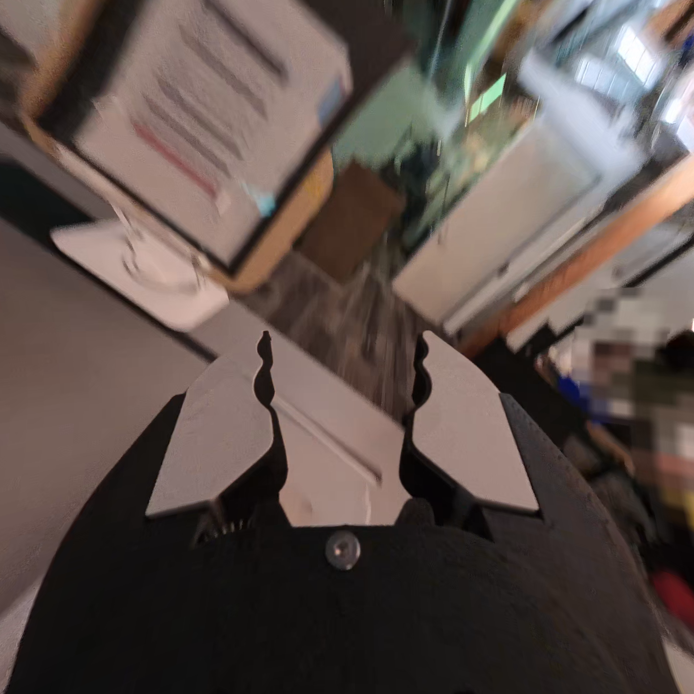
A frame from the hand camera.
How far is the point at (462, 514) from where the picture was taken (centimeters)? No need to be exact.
About 6 cm.

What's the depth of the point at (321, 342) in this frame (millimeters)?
About 2079 mm.

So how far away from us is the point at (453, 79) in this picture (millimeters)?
About 4724 mm.

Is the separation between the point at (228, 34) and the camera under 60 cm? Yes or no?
Yes.

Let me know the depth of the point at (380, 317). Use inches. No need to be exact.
About 124 in.

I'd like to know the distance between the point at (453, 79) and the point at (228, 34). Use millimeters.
About 6210 mm.

